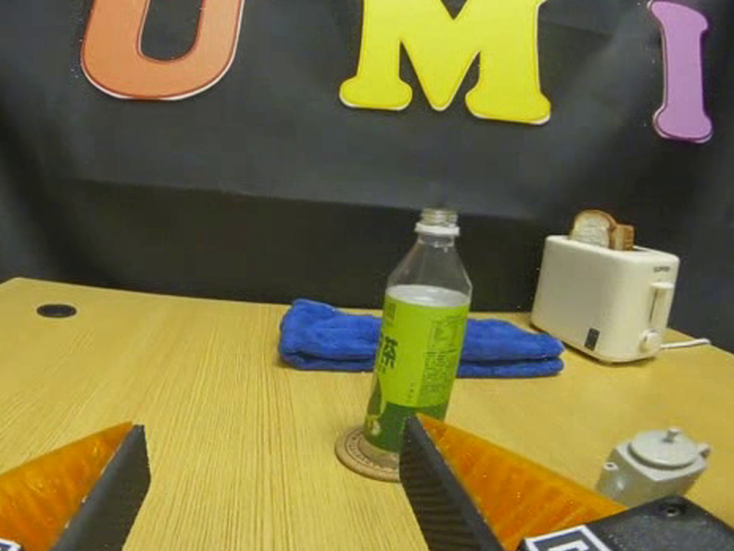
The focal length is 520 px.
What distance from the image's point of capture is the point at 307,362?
50.5 cm

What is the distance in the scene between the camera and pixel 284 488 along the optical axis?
0.294 meters

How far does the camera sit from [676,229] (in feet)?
2.559

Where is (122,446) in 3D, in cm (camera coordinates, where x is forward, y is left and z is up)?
(12.0, 6.4, -5.6)

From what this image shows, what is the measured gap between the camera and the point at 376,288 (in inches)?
28.13

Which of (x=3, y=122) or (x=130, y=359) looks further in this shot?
(x=3, y=122)

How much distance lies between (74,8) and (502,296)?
32.94 inches

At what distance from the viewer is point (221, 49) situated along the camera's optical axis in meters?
0.624

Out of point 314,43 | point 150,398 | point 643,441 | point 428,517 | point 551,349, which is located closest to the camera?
point 428,517

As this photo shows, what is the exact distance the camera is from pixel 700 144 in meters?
0.746

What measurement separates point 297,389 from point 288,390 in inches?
0.40

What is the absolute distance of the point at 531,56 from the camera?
66.5 centimetres

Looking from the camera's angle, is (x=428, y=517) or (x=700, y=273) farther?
(x=700, y=273)

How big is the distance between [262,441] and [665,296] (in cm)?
50.6

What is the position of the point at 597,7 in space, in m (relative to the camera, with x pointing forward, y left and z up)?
(0.666, -0.411, 0.479)

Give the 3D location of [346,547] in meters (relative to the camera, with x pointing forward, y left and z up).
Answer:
(0.246, 0.003, -0.173)

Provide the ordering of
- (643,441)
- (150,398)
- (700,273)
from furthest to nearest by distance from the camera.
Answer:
1. (700,273)
2. (150,398)
3. (643,441)

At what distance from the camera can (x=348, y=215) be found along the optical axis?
0.676m

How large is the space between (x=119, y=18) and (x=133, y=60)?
8.9 centimetres

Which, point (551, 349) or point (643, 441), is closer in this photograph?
point (643, 441)

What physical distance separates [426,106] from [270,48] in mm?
238

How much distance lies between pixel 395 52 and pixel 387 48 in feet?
0.044

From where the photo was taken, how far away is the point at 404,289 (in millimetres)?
318
